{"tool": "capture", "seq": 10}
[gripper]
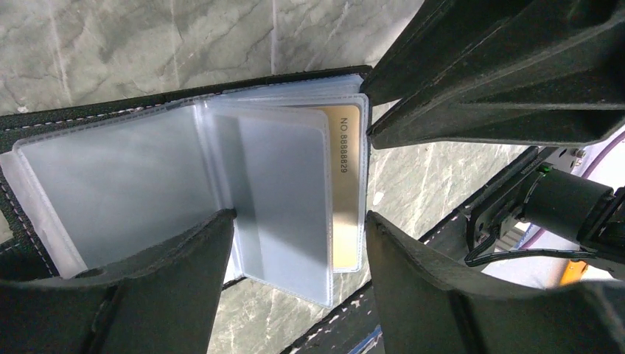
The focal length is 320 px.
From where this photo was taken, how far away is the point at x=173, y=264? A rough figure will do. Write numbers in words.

nine centimetres

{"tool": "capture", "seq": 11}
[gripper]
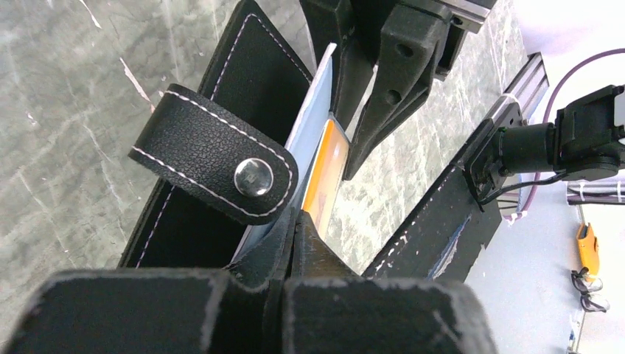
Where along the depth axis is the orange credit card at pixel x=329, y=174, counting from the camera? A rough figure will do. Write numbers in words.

eighteen centimetres

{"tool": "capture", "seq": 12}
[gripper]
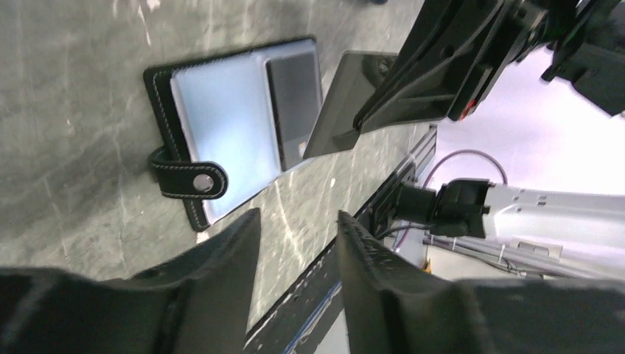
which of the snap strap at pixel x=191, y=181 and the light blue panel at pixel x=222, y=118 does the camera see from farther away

the light blue panel

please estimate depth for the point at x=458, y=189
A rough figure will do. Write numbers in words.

forty-eight centimetres

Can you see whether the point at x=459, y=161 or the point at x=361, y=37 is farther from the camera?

the point at x=459, y=161

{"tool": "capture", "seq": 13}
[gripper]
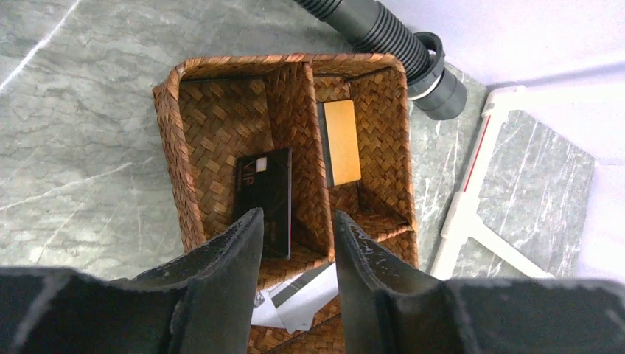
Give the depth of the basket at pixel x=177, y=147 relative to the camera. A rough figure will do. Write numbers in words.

nineteen centimetres

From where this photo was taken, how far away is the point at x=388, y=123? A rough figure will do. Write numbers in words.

thirty centimetres

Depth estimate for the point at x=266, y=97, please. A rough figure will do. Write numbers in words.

twenty-nine centimetres

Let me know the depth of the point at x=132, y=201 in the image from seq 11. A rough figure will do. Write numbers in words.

seventeen centimetres

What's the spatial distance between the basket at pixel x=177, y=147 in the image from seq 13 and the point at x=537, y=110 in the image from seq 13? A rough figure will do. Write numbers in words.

fifty-nine centimetres

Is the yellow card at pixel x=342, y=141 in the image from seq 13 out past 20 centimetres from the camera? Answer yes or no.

yes

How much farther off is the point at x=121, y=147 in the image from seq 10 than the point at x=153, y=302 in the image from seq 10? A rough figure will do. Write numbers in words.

four centimetres

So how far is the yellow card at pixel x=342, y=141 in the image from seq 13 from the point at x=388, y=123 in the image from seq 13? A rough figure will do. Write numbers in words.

five centimetres

